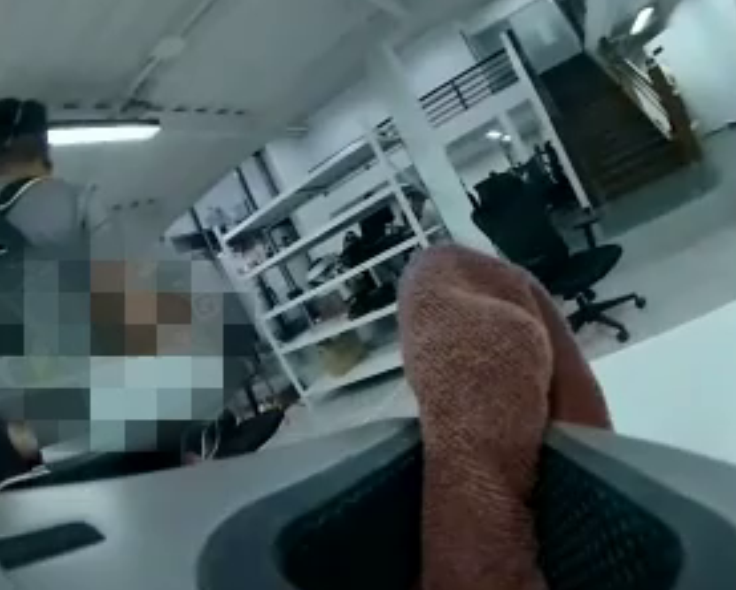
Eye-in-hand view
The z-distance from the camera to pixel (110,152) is 3.23m.
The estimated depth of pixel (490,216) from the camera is 2.29m.
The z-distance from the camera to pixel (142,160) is 3.65m.
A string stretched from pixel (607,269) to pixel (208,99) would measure 3.38m.
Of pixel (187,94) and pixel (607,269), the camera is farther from pixel (187,94).
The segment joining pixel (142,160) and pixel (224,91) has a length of 1.12m.
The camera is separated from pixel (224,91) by 3.22m.
